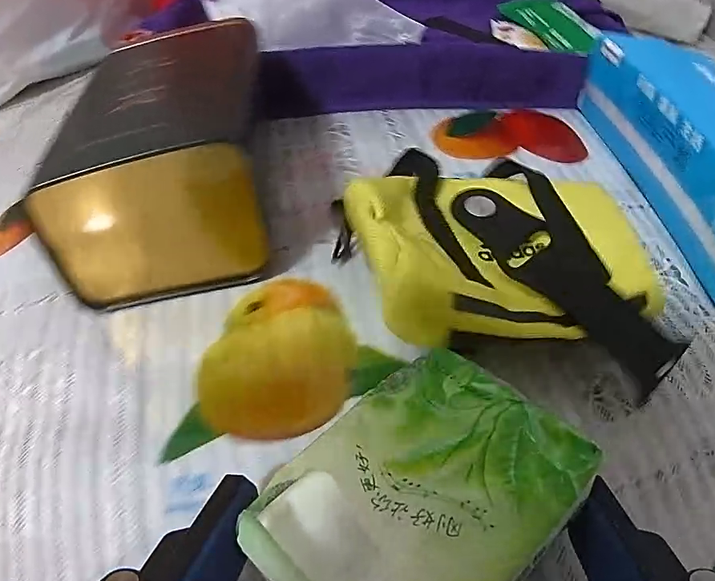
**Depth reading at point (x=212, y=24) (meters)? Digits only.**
0.202

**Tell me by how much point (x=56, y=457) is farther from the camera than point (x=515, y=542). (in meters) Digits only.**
0.052

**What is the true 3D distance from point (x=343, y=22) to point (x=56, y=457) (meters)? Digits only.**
0.284

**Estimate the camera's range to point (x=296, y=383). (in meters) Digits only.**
0.150

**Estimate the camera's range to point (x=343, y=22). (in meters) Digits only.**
0.285

